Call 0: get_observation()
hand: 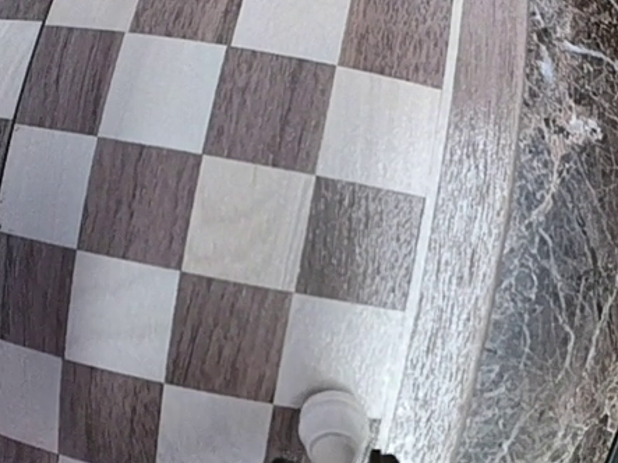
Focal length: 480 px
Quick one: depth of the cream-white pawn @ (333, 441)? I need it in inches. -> 4 inches
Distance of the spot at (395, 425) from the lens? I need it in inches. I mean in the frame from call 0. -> 5 inches
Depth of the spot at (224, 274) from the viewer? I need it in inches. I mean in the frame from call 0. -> 5 inches
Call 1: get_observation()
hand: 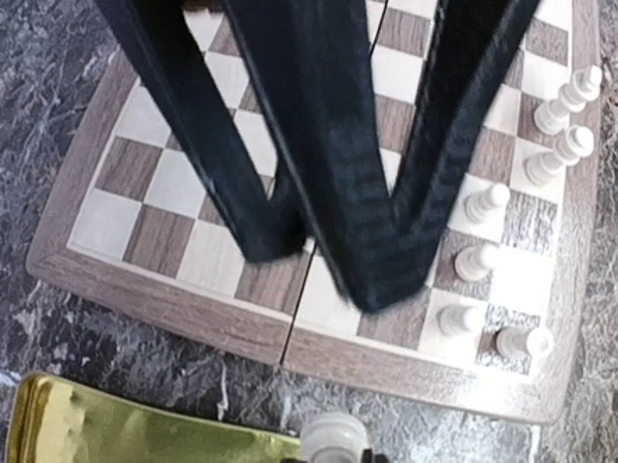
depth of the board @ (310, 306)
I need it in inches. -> 9 inches
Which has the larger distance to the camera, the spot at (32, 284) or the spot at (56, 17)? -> The spot at (56, 17)
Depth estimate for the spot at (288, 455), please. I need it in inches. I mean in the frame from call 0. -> 5 inches
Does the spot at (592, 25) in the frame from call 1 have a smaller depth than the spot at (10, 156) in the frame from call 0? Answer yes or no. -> No
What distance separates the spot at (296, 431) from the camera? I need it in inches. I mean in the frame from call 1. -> 9 inches
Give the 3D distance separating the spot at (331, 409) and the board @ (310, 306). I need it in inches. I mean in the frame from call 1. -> 2 inches
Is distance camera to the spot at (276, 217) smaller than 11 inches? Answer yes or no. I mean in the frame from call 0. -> Yes
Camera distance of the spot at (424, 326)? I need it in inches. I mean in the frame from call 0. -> 5 inches
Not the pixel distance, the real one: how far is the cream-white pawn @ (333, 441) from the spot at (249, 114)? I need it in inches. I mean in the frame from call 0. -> 3 inches
